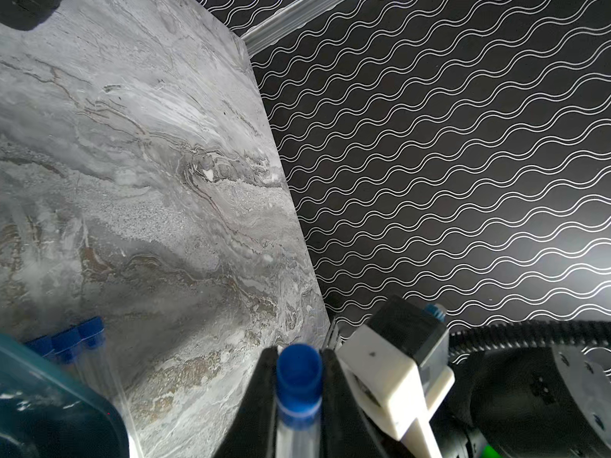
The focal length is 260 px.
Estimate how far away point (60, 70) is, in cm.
22.8
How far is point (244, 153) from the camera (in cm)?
49.5
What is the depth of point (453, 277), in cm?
60.1
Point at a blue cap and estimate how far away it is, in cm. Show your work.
Location: (298, 363)
Edge pixels: (276, 385), (321, 385)
Apparent span = 321 - 276 = 45 px
Physical span ≈ 1.3 cm
Depth = focal length · physical span / apparent span = 260 · 1.3 / 45 = 7.5 cm
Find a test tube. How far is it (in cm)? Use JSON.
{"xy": [99, 376], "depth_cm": 20.1}
